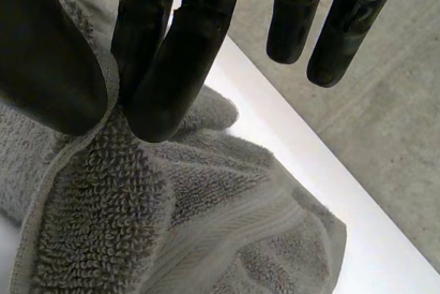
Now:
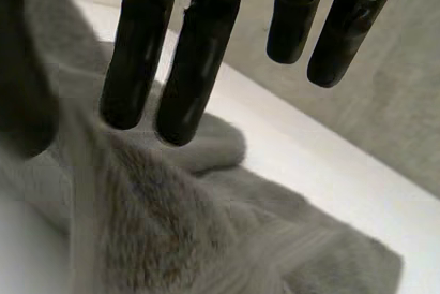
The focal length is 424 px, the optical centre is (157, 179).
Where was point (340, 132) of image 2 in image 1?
[323, 136]
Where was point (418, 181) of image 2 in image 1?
[386, 209]
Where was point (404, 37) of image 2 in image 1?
[419, 50]
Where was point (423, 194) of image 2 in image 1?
[388, 224]
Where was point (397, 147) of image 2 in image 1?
[376, 167]
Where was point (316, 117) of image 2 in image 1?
[302, 114]
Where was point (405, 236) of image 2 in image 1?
[356, 262]
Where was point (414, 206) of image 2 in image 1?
[375, 233]
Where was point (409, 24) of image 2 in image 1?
[429, 37]
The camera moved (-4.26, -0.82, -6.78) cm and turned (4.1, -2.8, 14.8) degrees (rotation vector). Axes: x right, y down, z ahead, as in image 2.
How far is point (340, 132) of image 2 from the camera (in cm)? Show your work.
Same point in image 1: (323, 136)
Lens distortion: small
With the camera's turn undone = (323, 136) rotated by (-4.1, 2.8, -14.8) degrees = (333, 122)
Shift in y = 122 − 132 = -10 px
Pixels from centre = 122 − 179 = -57 px
Depth = (focal length × move down − pixels from centre × move ahead) / shift = (424 × (-0.82) − (-57) × (-6.78)) / (-10) = (-347.68 − 386.46) / (-10) = -734.14 / (-10) = 73.4 cm
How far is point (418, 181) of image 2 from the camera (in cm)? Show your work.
Same point in image 1: (386, 209)
Lens distortion: small
With the camera's turn undone = (386, 209) rotated by (-4.1, 2.8, -14.8) degrees = (418, 176)
Shift in y = 176 − 181 = -5 px, too small to triangulate
Estimated depth ≈ 65.8 cm
